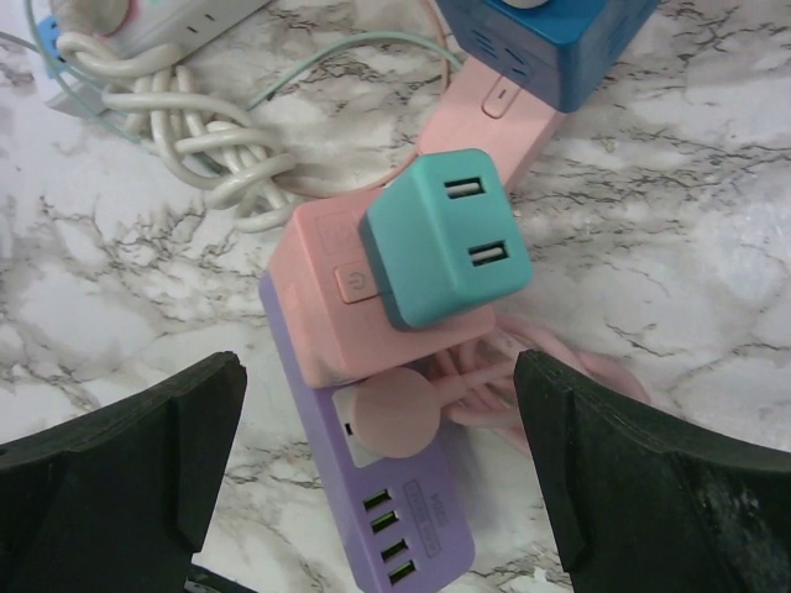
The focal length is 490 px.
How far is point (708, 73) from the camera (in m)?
0.193
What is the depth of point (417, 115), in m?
0.238
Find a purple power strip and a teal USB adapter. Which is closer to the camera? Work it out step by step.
Purple power strip: at (397, 507), depth: about 20.5 cm
Teal USB adapter: at (446, 252), depth: about 11.9 cm
Compare the depths: 11.9 < 20.5
Answer: teal USB adapter
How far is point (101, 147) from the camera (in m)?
0.316
